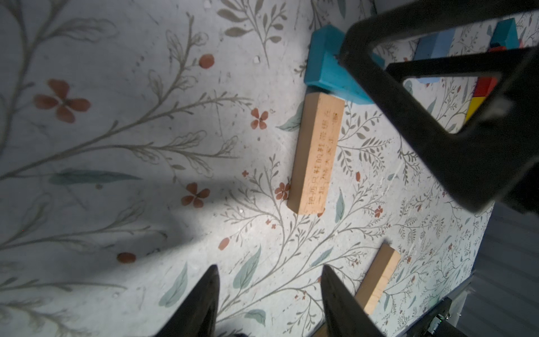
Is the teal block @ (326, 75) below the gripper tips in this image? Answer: No.
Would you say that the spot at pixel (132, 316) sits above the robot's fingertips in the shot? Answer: No.
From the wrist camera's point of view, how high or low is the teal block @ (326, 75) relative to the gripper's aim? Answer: Should be 8 centimetres up.
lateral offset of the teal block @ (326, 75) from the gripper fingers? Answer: 3 centimetres right, more or less.
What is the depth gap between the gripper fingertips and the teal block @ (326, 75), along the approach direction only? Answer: 6 centimetres.
